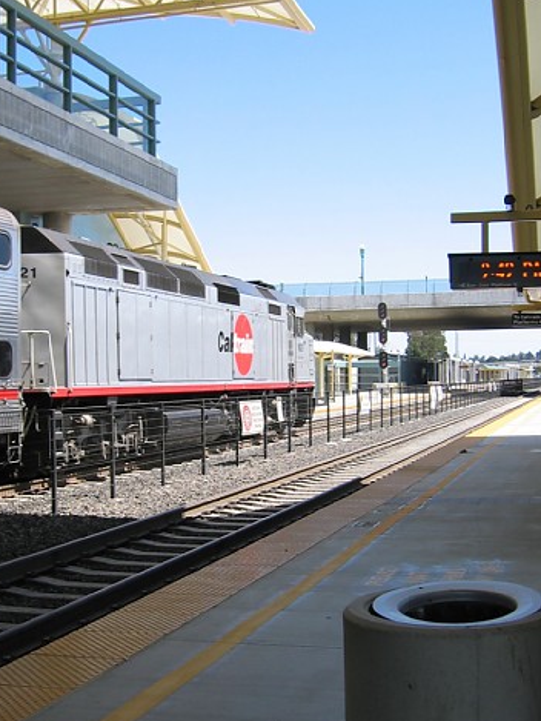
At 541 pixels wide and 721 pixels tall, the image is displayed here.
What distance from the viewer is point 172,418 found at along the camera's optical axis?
1882 cm

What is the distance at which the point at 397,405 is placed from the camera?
46.8m

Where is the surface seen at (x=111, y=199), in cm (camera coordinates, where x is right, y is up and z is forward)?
(-346, 350, 2105)

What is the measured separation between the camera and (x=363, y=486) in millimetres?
15549

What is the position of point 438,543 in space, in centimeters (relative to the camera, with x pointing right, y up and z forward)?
(165, -180, 945)

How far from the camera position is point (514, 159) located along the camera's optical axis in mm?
14045

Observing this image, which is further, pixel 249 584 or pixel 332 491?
pixel 332 491

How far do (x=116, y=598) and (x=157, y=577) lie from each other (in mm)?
790

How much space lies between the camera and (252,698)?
492 cm

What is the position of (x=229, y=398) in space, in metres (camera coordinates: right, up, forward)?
(-0.93, -0.88, 21.90)

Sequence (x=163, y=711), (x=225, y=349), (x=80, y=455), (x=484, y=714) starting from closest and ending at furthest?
1. (x=484, y=714)
2. (x=163, y=711)
3. (x=80, y=455)
4. (x=225, y=349)

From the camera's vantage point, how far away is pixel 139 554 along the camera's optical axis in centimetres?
969

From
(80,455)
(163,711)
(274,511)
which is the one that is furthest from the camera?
(80,455)

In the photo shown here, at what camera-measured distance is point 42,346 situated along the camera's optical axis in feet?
51.9

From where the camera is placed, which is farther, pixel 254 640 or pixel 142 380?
pixel 142 380

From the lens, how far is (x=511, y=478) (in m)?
15.4

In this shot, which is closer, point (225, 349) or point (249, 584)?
point (249, 584)

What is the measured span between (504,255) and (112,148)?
8.49 m

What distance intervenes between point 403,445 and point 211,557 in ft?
53.6

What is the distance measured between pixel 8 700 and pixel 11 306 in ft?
30.3

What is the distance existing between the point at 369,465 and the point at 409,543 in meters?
9.96

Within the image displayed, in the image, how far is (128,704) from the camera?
192 inches

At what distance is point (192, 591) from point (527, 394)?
73763 mm
